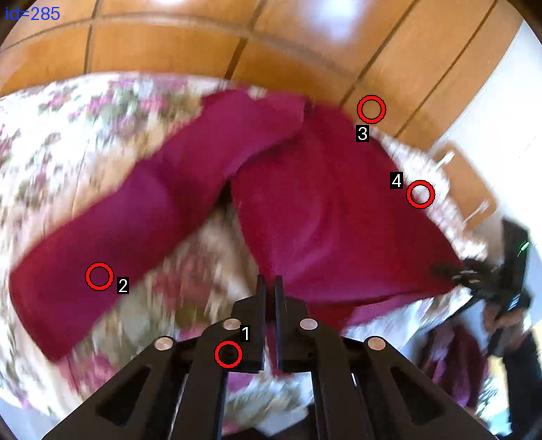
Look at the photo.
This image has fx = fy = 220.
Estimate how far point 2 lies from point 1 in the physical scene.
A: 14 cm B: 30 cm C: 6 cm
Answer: A
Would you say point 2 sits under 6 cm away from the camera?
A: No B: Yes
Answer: A
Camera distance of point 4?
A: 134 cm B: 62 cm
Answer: B
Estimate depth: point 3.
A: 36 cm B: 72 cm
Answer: B
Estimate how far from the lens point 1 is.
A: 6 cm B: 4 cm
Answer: A
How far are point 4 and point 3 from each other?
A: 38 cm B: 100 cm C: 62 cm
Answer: A
